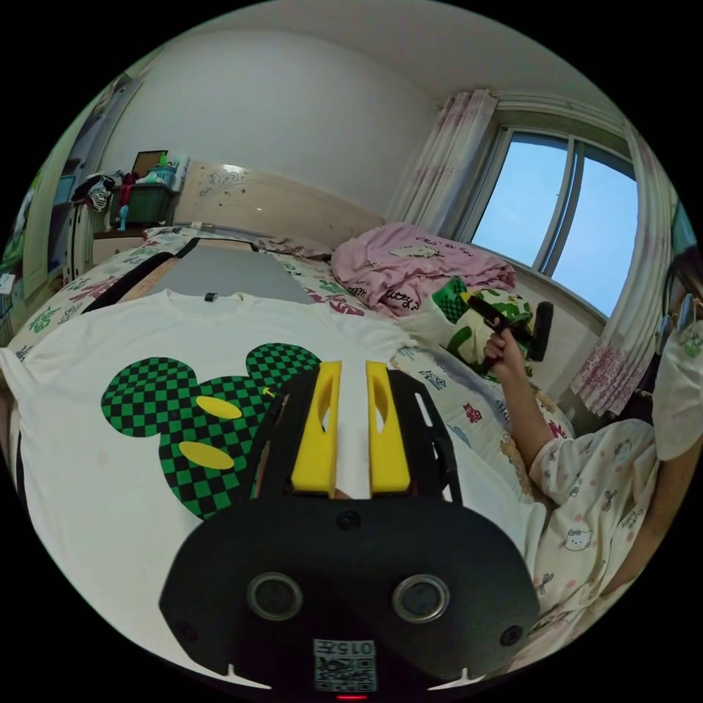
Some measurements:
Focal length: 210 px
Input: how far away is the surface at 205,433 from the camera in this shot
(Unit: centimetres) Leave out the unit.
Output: 23.5
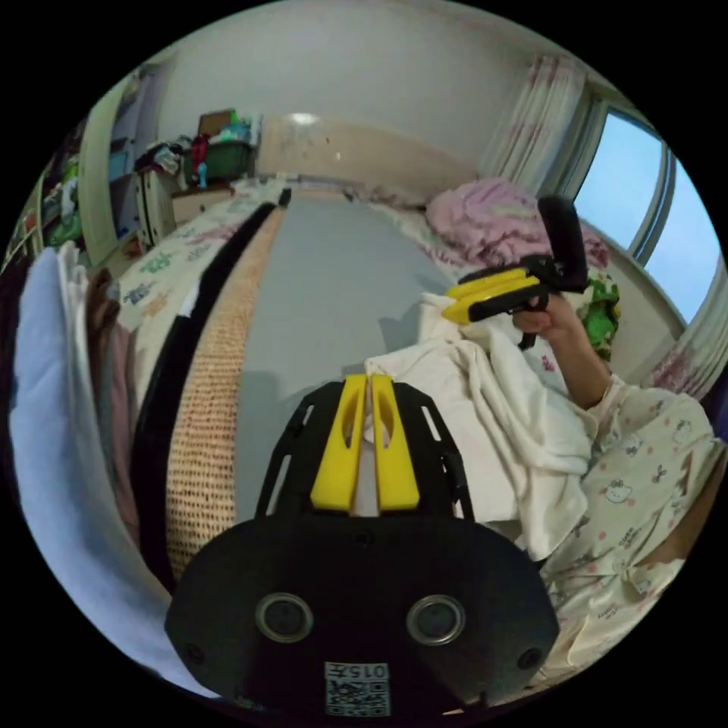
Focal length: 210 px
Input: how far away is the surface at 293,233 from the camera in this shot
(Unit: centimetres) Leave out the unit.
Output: 72.9
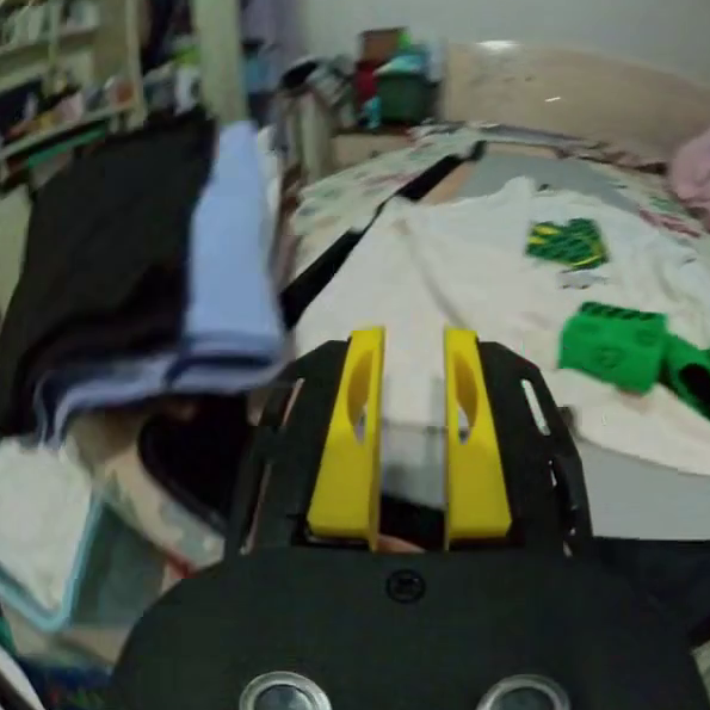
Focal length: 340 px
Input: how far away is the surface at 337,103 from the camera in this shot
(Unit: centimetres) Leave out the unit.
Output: 256.0
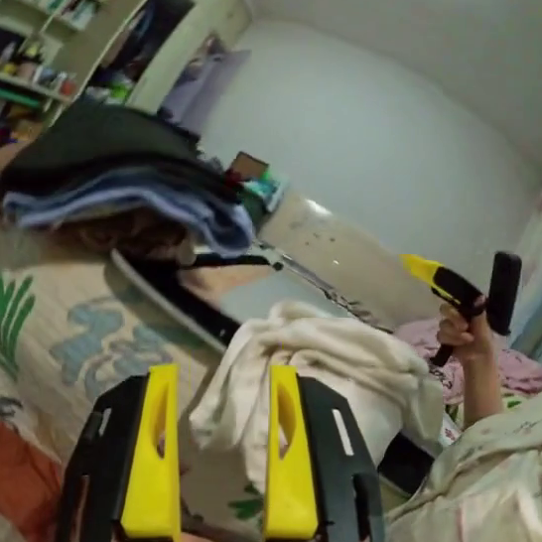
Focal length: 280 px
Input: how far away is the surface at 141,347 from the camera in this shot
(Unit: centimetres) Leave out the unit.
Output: 34.6
